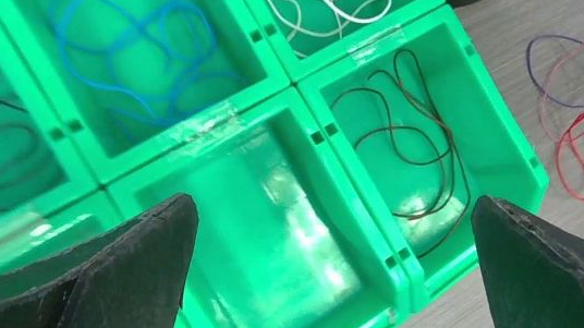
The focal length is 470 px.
What forward distance along the approach axis separates the fingertips from the green bin tray at <297, 292>? Tell me briefly. -> Around 6.0 cm forward.
Determine the left-right offset of the green bin tray at <297, 292> from the fingertips. Tell me briefly. -> 3.6 cm left or so.
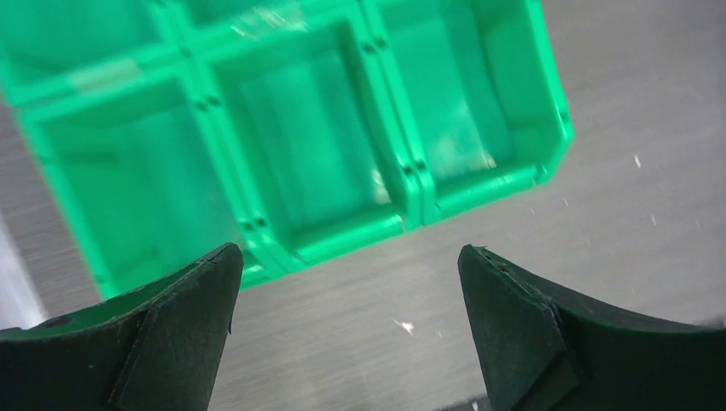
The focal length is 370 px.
What forward distance along the approach axis separates the fingertips from the green bin tray at <119, 143>? Tell me briefly. -> Around 16.3 cm forward.
Determine the left-right offset of the green bin tray at <119, 143> from the fingertips. Tell me briefly. -> 20.6 cm left or so.
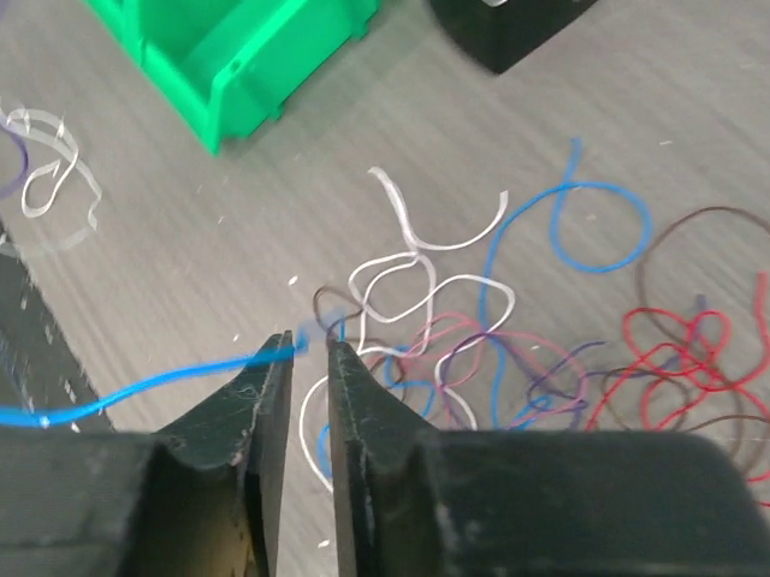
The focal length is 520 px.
What forward distance along the approach axis separates the fingertips from the green bin tray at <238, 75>? Tell me briefly. -> Around 24.2 cm forward.
Determine the left-right offset of the green bin tray from the fingertips. Tell me briefly. -> 5.0 cm left or so.
